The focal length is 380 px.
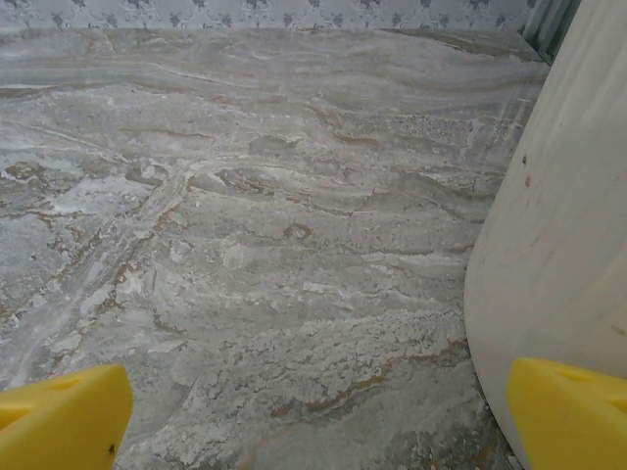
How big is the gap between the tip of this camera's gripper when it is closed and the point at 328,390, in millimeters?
68

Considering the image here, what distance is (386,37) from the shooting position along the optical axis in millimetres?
368

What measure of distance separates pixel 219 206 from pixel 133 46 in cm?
22.6

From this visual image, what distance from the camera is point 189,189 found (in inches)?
8.96

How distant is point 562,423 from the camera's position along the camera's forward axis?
0.244 feet

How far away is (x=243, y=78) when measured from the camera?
31.1cm

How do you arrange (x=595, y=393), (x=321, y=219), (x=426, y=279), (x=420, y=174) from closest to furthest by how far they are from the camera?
(x=595, y=393) < (x=426, y=279) < (x=321, y=219) < (x=420, y=174)

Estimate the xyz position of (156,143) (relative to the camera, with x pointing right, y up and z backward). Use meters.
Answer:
(-0.106, 0.062, -0.255)

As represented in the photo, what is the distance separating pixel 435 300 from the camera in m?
0.184

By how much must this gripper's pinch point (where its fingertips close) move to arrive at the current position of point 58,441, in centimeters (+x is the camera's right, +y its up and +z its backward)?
(-4.8, -0.2, 2.4)

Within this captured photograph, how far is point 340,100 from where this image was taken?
0.295m

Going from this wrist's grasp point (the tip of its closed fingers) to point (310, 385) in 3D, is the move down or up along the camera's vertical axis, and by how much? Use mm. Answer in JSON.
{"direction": "down", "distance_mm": 26}

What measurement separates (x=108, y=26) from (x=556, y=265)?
17.84 inches

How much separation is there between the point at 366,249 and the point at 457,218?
0.192 ft

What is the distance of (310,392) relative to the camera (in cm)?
15.5

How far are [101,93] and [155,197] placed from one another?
13.3cm

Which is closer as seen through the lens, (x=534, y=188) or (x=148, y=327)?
(x=534, y=188)

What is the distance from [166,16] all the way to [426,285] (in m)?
0.379

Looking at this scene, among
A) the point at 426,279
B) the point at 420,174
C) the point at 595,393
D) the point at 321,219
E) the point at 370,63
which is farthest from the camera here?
the point at 370,63

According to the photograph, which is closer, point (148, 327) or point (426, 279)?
point (148, 327)

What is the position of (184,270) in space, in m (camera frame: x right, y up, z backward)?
(-0.065, -0.018, -0.191)

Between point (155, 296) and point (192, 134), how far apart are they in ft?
0.418

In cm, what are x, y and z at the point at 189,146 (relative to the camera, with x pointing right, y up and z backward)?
(-8.3, 5.9, -25.3)

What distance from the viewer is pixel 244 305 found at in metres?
0.179

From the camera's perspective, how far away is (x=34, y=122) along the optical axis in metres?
0.266

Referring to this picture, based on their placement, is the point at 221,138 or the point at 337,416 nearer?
the point at 337,416

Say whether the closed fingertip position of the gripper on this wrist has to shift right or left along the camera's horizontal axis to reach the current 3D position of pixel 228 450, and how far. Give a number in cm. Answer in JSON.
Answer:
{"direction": "left", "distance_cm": 3.3}
